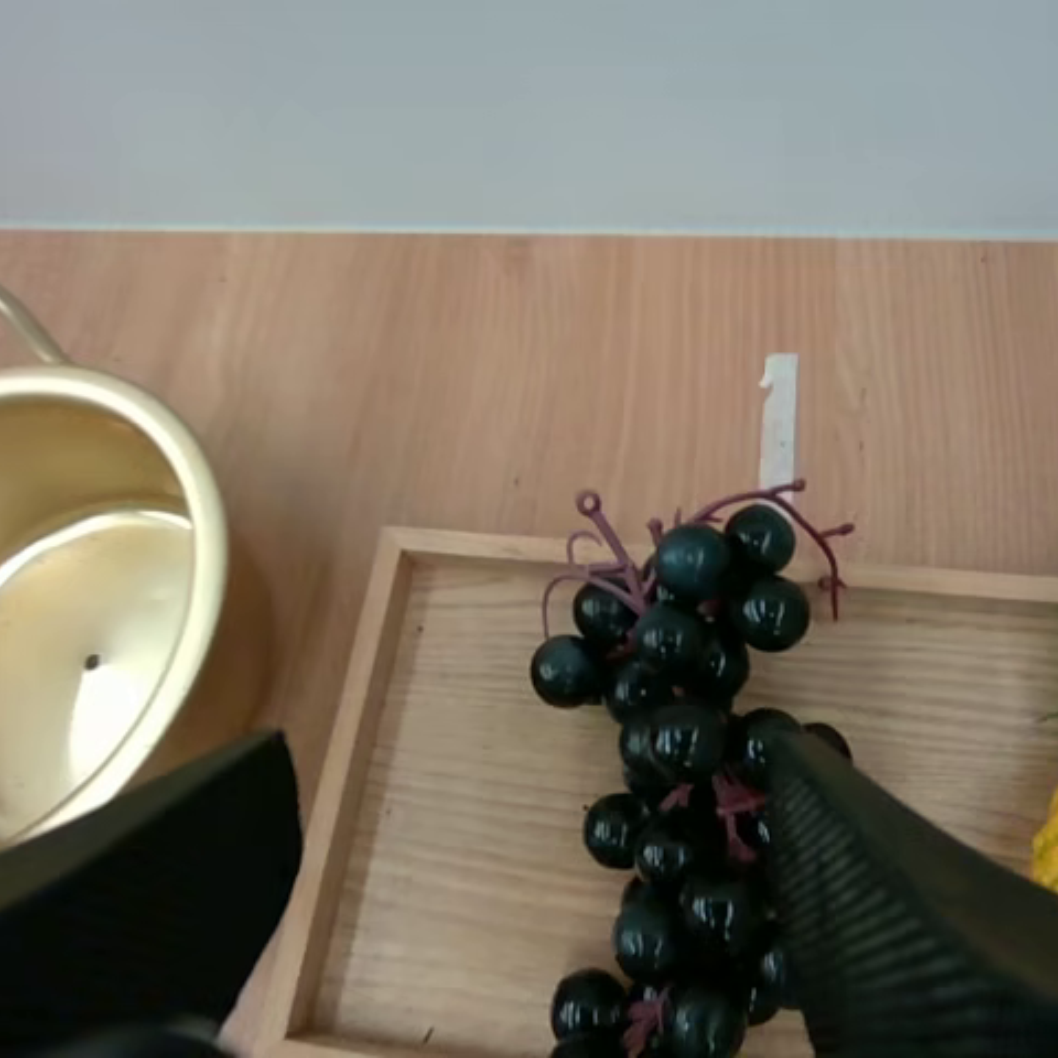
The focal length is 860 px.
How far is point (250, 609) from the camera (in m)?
0.28
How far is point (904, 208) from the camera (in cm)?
32.5
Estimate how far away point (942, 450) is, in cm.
30.0
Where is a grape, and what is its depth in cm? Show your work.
Location: (567, 677)
Endpoints: (566, 635), (566, 706)
Apparent span = 706 - 635 = 71 px
True span ≈ 2.0 cm
Depth = focal length × true span / apparent span = 860 × 2.0 / 71 = 24.2 cm
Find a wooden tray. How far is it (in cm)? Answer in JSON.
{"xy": [450, 893], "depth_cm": 25.2}
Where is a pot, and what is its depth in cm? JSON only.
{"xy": [91, 616], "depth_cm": 30.7}
